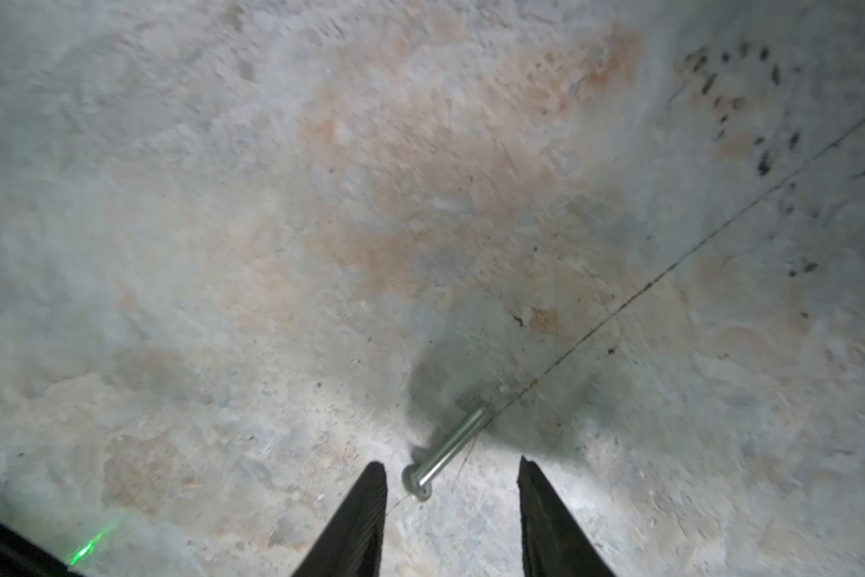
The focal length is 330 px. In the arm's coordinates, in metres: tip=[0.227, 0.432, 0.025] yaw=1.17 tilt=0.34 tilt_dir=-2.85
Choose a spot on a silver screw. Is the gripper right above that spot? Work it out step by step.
Silver screw: pixel (421, 472)
Where the gripper would land: (454, 443)
Error right in the picture ≈ -0.012 m
Error up in the picture ≈ -0.013 m
Picture right, in the arm's axes = (cos(yaw), sin(yaw)) = (cos(1.17), sin(1.17)) = (0.390, 0.921)
Picture up, in the arm's axes = (-sin(yaw), cos(yaw)) = (-0.921, 0.390)
Move = error right * picture right + error up * picture up = -0.012 * (0.390, 0.921) + (-0.013) * (-0.921, 0.390) = (0.007, -0.016) m
New position = tip + move = (0.227, 0.432) + (0.007, -0.016) = (0.234, 0.416) m
Length of the move = sqrt(0.007^2 + (-0.016)^2) = 0.017 m
Lined up (within 0.02 m)? 0.017 < 0.02, so yes
